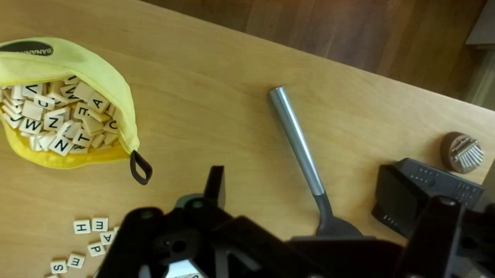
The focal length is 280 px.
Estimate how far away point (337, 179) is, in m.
0.42
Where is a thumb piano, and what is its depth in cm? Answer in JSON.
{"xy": [461, 152], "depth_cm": 42.7}
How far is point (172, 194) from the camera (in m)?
0.39
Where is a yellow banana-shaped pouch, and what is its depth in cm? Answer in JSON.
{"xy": [102, 69], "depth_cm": 29.6}
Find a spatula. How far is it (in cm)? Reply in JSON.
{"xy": [297, 143], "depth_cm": 37.7}
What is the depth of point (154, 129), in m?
0.36
